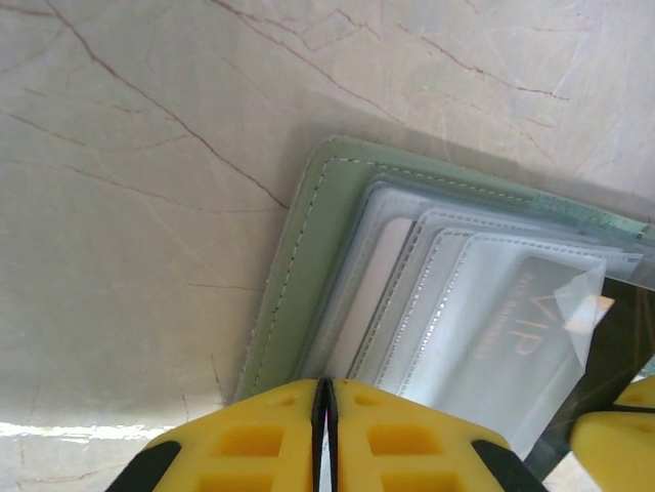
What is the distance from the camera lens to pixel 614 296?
9.9cm

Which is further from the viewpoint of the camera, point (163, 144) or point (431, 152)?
point (431, 152)

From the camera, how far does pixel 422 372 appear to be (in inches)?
3.90

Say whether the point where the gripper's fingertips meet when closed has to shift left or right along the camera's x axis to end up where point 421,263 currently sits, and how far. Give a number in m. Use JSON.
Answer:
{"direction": "right", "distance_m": 0.020}

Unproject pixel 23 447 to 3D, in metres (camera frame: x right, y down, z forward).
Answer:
(-0.061, 0.041, 0.081)

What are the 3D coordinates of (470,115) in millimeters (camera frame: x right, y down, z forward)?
(32, -28, 86)

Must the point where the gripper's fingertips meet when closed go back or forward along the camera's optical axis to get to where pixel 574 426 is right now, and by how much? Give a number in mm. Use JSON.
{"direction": "forward", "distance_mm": 26}

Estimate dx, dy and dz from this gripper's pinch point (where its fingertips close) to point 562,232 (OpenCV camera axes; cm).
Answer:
(5.7, -3.9, 0.3)

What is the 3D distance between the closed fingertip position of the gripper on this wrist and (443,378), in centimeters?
3.2

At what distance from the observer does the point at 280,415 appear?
0.070 metres

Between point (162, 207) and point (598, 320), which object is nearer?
point (162, 207)

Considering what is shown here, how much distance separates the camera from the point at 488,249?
8.8 centimetres

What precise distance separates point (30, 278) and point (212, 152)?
38 millimetres

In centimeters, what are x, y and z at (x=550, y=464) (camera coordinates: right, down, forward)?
(7.3, 7.0, 12.7)

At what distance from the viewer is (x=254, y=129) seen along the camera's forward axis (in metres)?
0.071

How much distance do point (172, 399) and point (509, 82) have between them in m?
0.102

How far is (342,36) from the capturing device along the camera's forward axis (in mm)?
69

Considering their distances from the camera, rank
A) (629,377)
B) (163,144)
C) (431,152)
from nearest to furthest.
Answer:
(163,144) < (431,152) < (629,377)

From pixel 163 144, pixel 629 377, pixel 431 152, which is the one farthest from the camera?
pixel 629 377

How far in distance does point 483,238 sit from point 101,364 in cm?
8.3

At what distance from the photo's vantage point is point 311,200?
0.080 metres

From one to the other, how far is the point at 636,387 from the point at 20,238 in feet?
0.516

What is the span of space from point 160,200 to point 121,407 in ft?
0.157

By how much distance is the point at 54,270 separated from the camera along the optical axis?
0.069 m

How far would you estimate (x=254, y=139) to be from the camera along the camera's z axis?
0.235ft

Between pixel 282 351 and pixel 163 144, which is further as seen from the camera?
pixel 282 351
